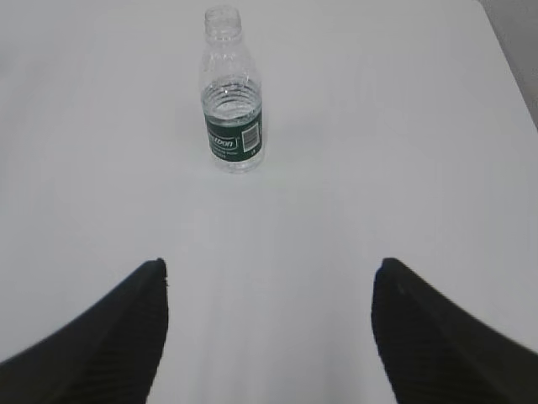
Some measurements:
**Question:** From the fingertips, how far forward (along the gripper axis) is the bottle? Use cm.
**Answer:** 27.8

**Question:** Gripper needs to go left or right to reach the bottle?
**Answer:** left

